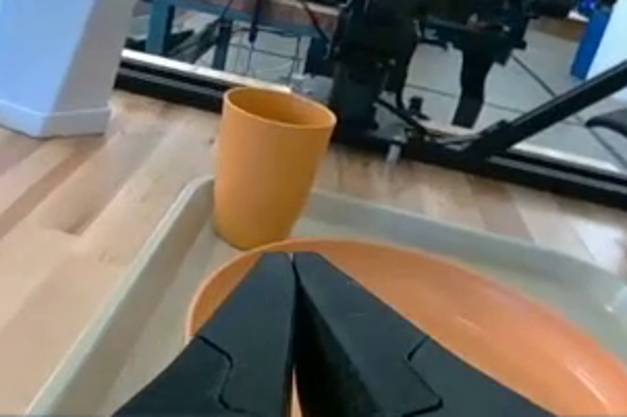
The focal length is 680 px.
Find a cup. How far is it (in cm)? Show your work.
Position in the image: (273, 162)
Opposite edges: (217, 155), (312, 185)
Apparent span = sqrt((312 - 217)**2 + (185 - 155)**2) = 100 px
Real span ~ 6.7 cm
Depth = focal length * real span / apparent span = 680 * 6.7 / 100 = 45.6 cm
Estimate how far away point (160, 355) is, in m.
0.365
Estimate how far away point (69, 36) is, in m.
0.572
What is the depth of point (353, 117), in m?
0.746
